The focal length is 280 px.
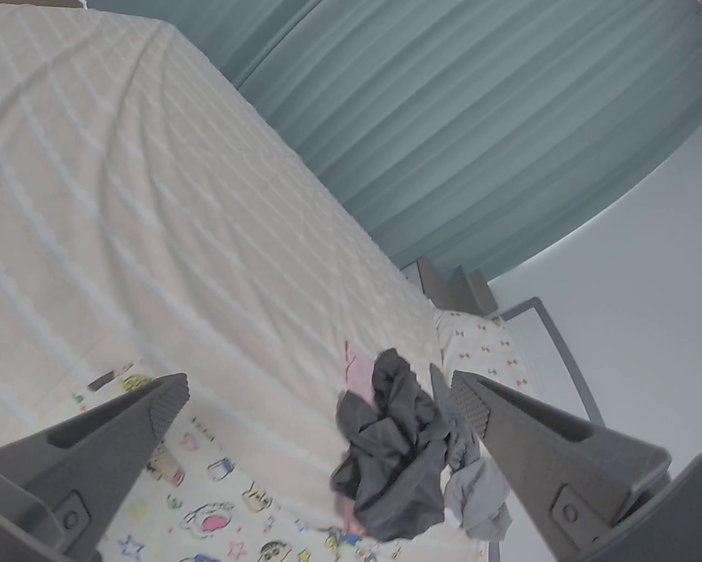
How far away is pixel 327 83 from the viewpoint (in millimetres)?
1022

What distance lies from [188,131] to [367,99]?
2.724 feet

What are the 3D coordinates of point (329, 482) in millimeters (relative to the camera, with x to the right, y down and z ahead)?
(-27, 332, 414)

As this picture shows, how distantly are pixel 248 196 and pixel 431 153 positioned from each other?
0.93 meters

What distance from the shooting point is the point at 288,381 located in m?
0.46

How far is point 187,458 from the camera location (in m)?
0.27

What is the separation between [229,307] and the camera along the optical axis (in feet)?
1.40

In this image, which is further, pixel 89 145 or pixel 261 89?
pixel 261 89

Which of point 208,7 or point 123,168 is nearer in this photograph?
point 123,168

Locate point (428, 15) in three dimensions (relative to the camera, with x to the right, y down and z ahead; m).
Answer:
(0.356, -1.048, 0.817)

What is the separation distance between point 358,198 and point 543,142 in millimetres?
958

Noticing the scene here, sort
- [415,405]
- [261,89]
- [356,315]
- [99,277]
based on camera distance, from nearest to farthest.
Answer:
[99,277]
[415,405]
[356,315]
[261,89]

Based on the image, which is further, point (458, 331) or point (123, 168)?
point (458, 331)

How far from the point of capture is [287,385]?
0.45m

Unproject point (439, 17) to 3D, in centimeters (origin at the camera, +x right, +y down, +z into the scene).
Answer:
(39.9, -104.0, 81.9)

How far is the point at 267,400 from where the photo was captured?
40.5 centimetres

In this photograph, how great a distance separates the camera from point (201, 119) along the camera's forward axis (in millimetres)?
580

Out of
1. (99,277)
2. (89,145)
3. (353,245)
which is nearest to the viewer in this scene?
(99,277)

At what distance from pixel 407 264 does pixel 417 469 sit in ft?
4.33

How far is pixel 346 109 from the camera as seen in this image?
1.09m

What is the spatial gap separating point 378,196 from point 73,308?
4.200ft

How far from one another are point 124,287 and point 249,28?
1242mm

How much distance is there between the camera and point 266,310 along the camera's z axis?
19.32 inches
